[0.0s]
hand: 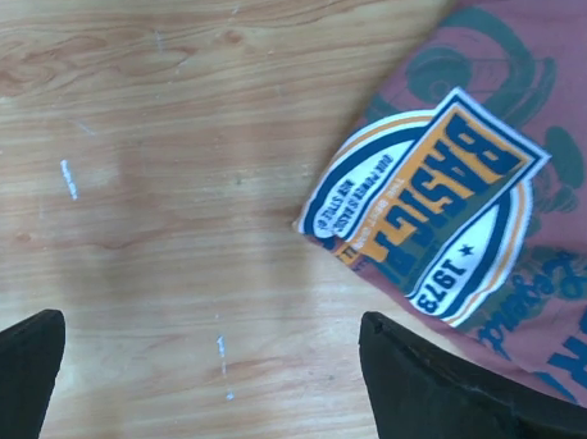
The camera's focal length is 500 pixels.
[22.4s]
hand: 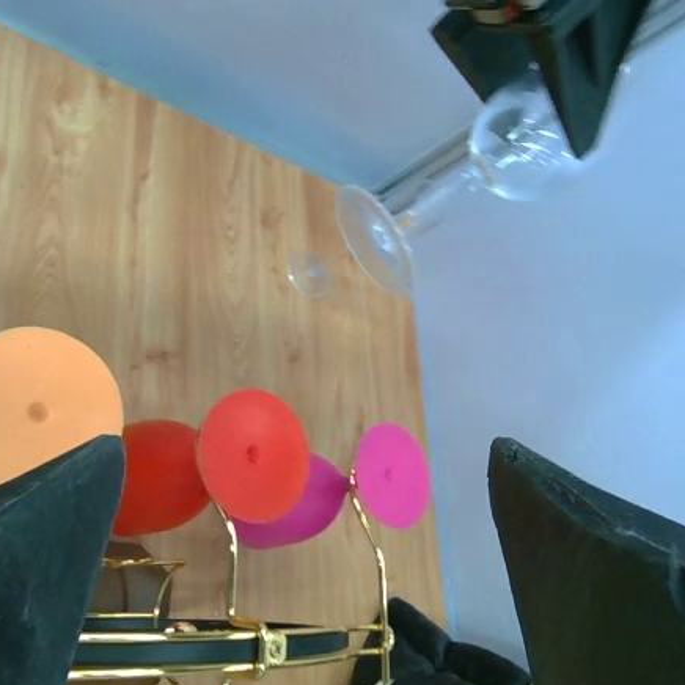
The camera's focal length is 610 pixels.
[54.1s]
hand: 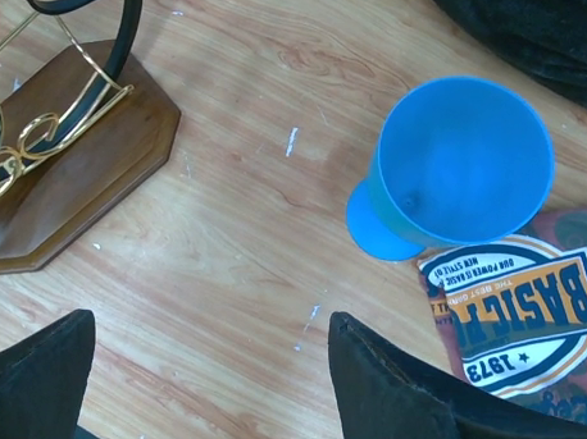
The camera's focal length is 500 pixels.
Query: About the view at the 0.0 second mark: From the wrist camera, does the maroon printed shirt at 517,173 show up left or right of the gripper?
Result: Right.
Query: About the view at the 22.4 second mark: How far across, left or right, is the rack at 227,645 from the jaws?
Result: Left by 4.2 centimetres.
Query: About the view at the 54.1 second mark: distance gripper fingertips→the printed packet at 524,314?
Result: 31.1 centimetres.
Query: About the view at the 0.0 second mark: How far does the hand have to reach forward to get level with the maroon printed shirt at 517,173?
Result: 12.7 centimetres.
